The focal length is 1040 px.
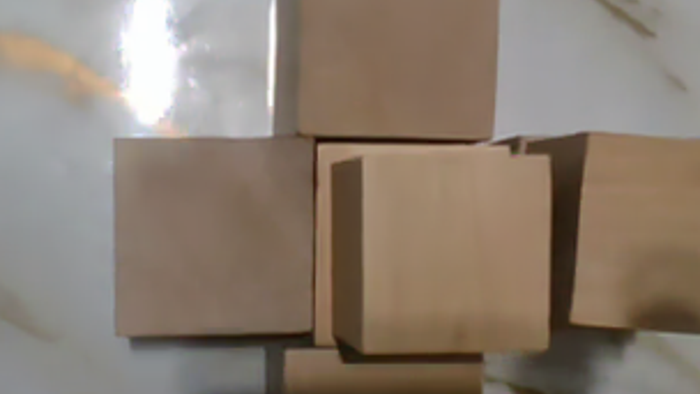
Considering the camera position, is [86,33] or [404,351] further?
[86,33]

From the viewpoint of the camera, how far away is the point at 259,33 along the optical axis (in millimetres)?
363

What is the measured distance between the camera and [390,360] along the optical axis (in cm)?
30.6

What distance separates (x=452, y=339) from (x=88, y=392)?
0.484 feet

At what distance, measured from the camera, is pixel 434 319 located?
26.3cm

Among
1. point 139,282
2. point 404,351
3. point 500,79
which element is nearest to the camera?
point 404,351

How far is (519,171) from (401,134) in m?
0.051

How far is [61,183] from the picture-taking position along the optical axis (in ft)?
1.149

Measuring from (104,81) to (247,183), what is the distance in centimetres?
8.4

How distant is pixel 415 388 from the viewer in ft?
1.006

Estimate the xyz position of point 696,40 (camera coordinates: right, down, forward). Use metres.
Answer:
(0.122, -0.055, 0.389)

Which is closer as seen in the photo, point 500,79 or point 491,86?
point 491,86

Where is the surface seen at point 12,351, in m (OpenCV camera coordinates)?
(-0.115, 0.052, 0.346)

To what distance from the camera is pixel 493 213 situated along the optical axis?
267 millimetres

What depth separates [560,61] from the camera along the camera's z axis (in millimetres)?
381

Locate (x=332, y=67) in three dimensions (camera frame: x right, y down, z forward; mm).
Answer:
(-5, -37, 305)

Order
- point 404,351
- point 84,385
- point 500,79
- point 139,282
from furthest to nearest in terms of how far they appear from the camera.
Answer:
point 500,79 → point 84,385 → point 139,282 → point 404,351

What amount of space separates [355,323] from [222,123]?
0.388 ft

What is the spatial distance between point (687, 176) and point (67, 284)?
200 millimetres

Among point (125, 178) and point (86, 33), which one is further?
point (86, 33)

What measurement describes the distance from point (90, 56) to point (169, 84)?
0.092ft

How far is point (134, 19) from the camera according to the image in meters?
0.356

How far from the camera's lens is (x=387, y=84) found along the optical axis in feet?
1.011
